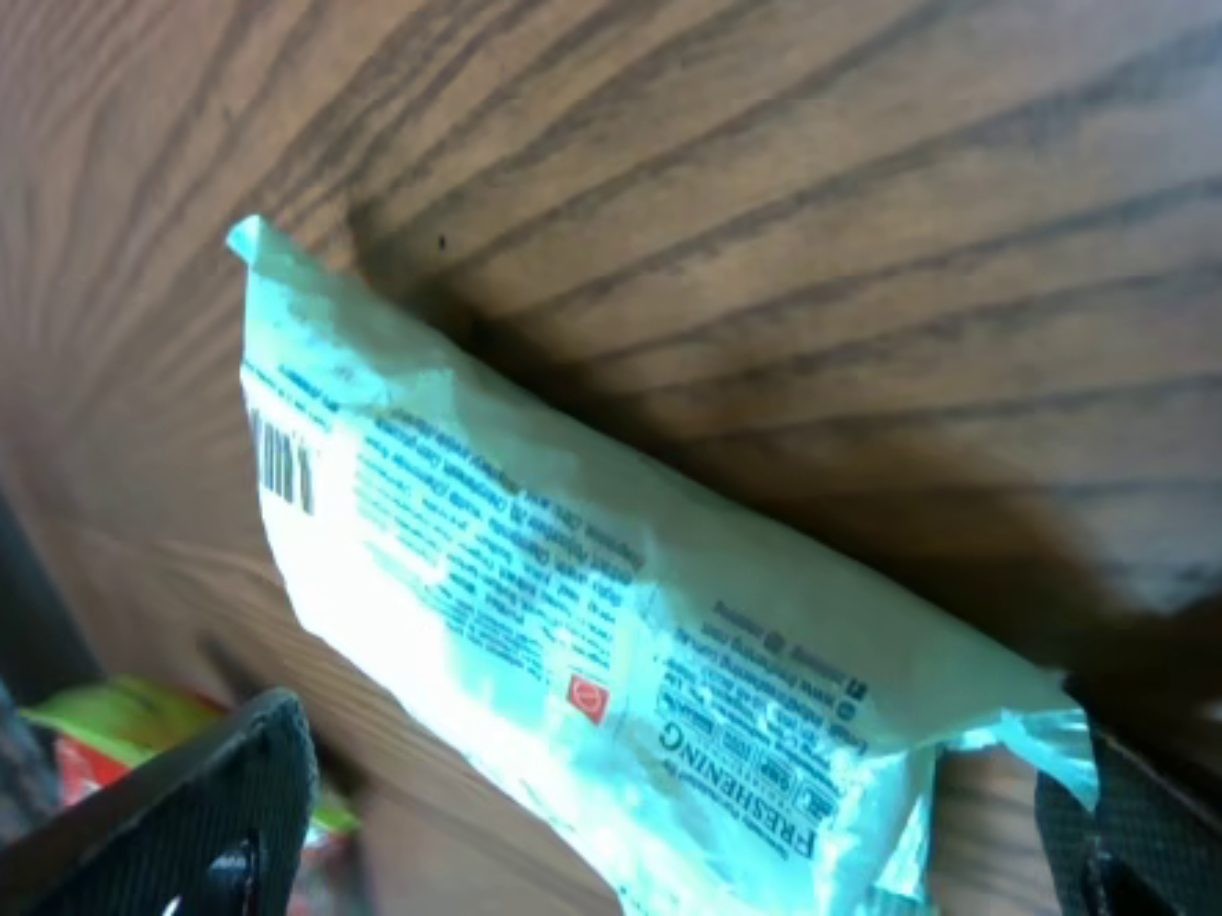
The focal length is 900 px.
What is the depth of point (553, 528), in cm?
10.3
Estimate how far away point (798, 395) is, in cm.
10.3
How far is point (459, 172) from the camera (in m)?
0.126
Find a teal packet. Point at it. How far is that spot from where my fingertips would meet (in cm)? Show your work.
Where the fingertips would meet: at (671, 744), depth ≈ 9.5 cm
Teal packet: at (702, 691), depth ≈ 9.4 cm
Ahead = object depth − fingertip depth = 9.4 − 9.5 = -0.1 cm
Right of the fingertips ≈ 0.3 cm
Down from the fingertips ≈ -0.6 cm
Straight-line distance = √(ahead² + right² + down²) = √((-0.1)² + 0.3² + (-0.6)²) = 0.7 cm
